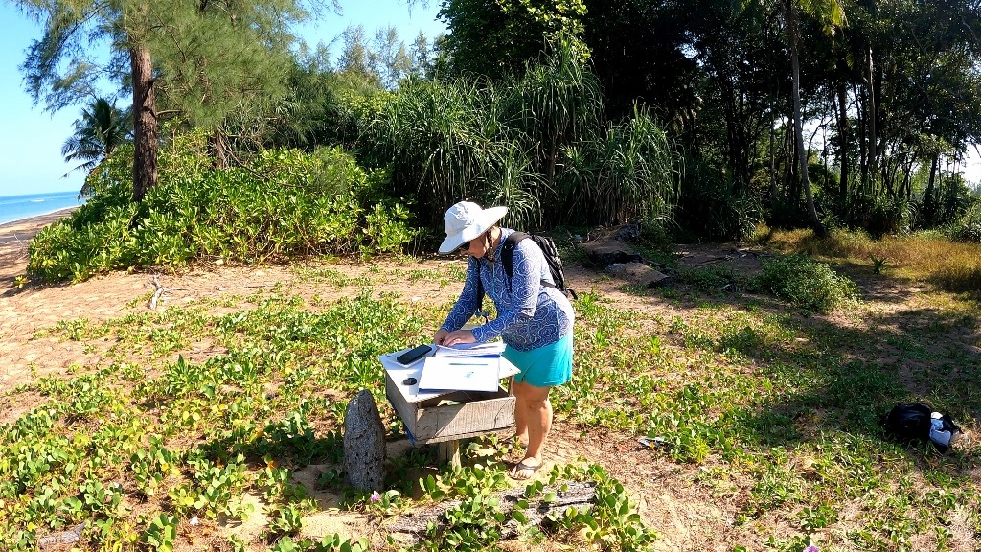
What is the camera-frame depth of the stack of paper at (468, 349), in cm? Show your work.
Edge pixels: (434, 351), (504, 348)
True size parallel to the image plane ≈ 30.3 cm
Size in pixels = √((504 - 434)² + (351 - 348)²) = 70 px
Focal length ≈ 660 px
Distance from the camera = focal length · true size / size in pixels = 660 · 30.3 / 70 = 285.7 cm
